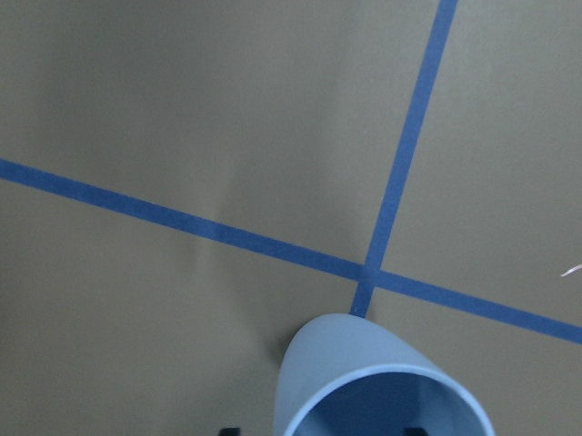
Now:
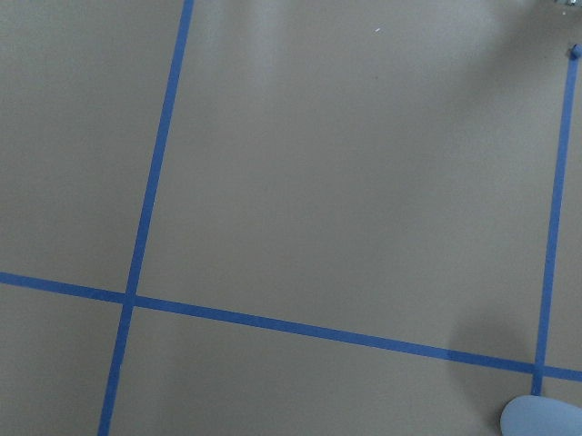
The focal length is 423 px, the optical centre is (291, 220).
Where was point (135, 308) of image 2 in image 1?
out of view
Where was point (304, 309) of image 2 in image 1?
out of view
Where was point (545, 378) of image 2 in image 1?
[377, 290]
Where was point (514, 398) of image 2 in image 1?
[320, 316]
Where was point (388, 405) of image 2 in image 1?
[101, 303]
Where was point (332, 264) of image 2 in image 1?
[22, 46]
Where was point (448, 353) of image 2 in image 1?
[217, 229]
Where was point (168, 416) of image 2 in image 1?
out of view
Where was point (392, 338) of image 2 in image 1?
[120, 191]
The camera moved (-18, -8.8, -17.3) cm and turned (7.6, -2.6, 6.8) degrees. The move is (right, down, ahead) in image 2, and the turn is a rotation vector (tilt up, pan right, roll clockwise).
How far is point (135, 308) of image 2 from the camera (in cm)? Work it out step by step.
Match in image 1: out of view, so can't triangulate
Estimated depth: about 40.1 cm
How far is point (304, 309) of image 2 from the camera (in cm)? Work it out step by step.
Match in image 1: out of view, so can't triangulate
Estimated depth: about 40.7 cm
